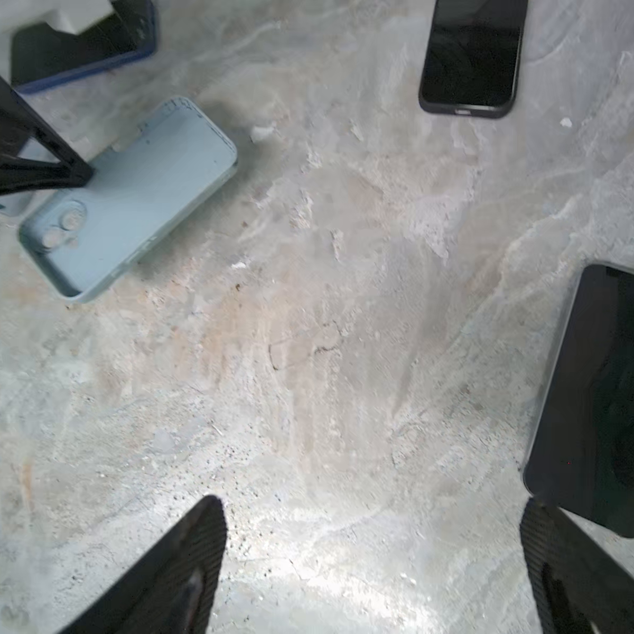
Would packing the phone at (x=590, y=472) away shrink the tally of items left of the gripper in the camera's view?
no

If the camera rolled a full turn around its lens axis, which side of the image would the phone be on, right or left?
right

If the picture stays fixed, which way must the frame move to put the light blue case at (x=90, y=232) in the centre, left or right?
left

